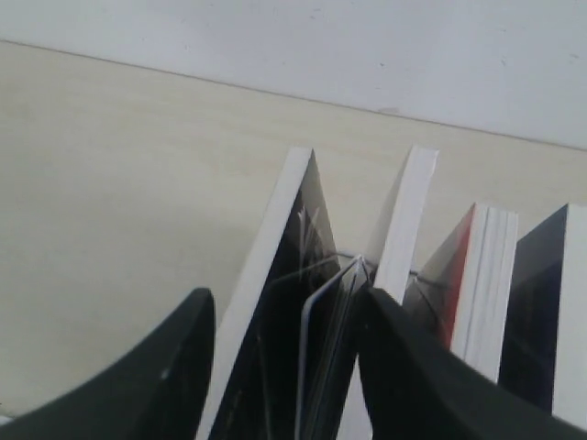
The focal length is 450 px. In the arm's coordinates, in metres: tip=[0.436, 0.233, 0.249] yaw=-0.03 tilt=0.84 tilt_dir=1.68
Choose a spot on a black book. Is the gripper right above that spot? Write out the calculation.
Black book: pixel (275, 347)
Going straight down, the gripper lands at: (334, 393)
Error right in the image ≈ -0.019 m
Error up in the image ≈ 0.007 m
Image right, in the arm's axes = (cos(yaw), sin(yaw)) = (cos(-0.03), sin(-0.03)) = (1.000, -0.030)
Image up, in the arm's axes = (-sin(yaw), cos(yaw)) = (0.030, 1.000)
Move = error right × image right + error up × image up = -0.019 × (1.000, -0.030) + 0.007 × (0.030, 1.000) = (-0.019, 0.008) m
Goal = tip + move = (0.436, 0.233) + (-0.019, 0.008) = (0.417, 0.241) m
Length of the move = √((-0.019)² + 0.008²) = 0.021 m
Lined up (within 0.02 m)? 0.021 ≥ 0.02, so no
